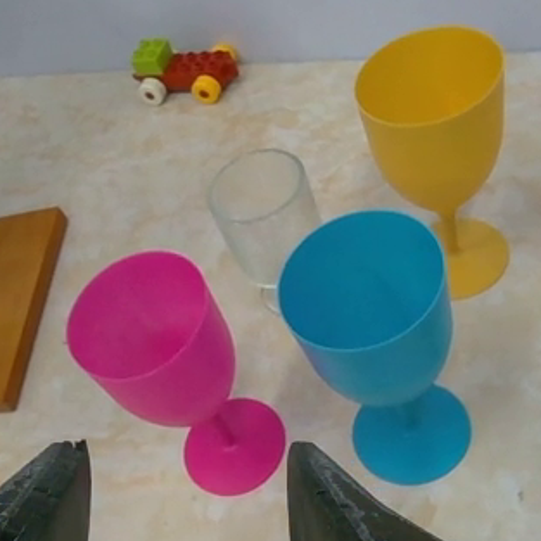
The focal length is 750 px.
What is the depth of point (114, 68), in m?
0.844
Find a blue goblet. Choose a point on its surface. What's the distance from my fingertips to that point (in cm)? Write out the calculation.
Where the fingertips would meet: at (182, 457), depth: about 14.9 cm
Blue goblet: at (362, 284), depth: about 40.5 cm
Forward = object depth - fingertip depth = 40.5 - 14.9 = 25.6 cm
Right of the fingertips: about 9.0 cm
Down from the fingertips: about -5.8 cm
Total distance = sqrt(forward^2 + right^2 + down^2) = sqrt(25.6^2 + 9.0^2 + (-5.8)^2) = 27.7 cm
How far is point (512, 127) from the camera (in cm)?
59.7
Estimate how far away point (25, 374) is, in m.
0.630
